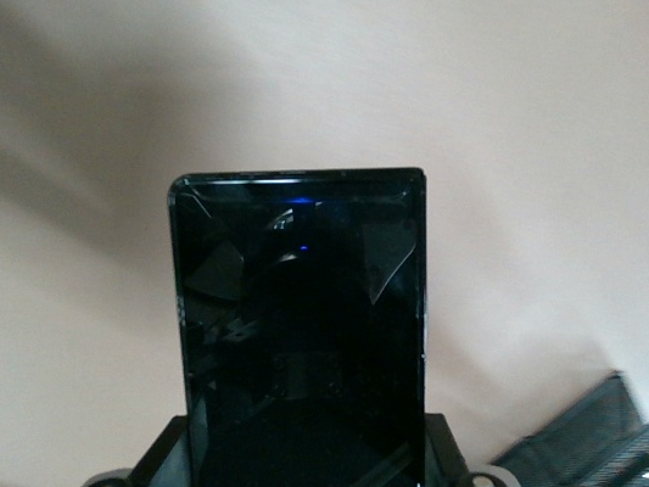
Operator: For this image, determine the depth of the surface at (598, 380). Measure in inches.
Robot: 21.2in from the camera.
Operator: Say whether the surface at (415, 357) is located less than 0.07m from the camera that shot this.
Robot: no
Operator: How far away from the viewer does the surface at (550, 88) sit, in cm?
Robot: 29.6cm, roughly.
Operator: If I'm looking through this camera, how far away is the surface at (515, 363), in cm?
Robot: It's about 45.6cm away.
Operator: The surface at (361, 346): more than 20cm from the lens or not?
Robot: no
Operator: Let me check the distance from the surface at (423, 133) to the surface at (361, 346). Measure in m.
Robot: Approximately 0.184m.
